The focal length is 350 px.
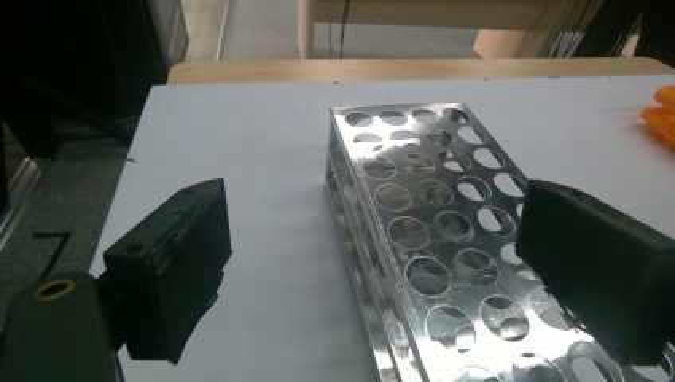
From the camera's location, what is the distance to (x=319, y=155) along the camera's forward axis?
12.30 inches

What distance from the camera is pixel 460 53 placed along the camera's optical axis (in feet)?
7.035

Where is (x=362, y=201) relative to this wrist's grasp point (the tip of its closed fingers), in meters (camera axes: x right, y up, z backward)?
(0.003, -0.003, -0.067)

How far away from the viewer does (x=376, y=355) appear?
0.181 metres

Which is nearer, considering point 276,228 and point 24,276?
point 276,228

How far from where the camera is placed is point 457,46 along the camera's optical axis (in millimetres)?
2206

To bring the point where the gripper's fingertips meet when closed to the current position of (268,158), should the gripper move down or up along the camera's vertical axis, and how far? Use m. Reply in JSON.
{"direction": "up", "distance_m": 0.031}

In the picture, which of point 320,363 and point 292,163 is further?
point 292,163

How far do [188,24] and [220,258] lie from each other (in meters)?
2.483

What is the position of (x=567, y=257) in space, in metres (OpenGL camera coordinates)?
(0.056, -0.016, -0.084)

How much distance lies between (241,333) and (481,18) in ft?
5.472

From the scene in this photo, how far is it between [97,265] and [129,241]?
0.622 feet

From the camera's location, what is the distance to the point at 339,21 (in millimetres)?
1426

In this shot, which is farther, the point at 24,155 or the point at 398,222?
the point at 24,155

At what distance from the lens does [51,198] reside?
43.19 inches

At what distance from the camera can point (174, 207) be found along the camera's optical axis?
0.261ft

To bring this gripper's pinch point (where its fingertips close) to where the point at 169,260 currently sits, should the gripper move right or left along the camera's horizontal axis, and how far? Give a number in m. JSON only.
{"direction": "left", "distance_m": 0.043}

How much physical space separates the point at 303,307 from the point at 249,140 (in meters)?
0.171

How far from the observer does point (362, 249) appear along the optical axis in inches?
7.38

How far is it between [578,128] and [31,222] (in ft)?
4.468

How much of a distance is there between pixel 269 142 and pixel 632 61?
0.660m

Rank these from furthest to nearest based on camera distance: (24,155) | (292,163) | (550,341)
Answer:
(24,155) → (292,163) → (550,341)

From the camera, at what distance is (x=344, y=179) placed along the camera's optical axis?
22.0cm

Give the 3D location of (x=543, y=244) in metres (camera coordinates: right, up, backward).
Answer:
(0.055, -0.014, -0.091)

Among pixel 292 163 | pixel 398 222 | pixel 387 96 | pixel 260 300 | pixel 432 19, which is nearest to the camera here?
pixel 398 222

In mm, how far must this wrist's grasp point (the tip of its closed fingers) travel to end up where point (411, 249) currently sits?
56

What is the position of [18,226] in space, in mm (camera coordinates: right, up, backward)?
(-940, -105, -1012)
